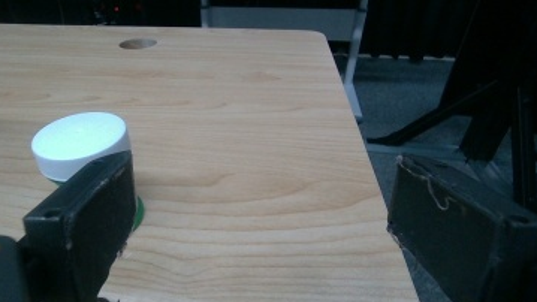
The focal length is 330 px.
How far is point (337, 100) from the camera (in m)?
0.293
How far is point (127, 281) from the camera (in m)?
0.146
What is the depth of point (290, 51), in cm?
40.5
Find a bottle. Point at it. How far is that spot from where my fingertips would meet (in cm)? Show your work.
Where the fingertips would meet: at (255, 174), depth ≈ 11.2 cm
Bottle: at (83, 147), depth ≈ 13.7 cm
Ahead = object depth − fingertip depth = 13.7 − 11.2 = 2.5 cm
Right of the fingertips ≈ -7.1 cm
Down from the fingertips ≈ -1.0 cm
Distance = √(ahead² + right² + down²) = √(2.5² + (-7.1)² + (-1.0)²) = 7.6 cm
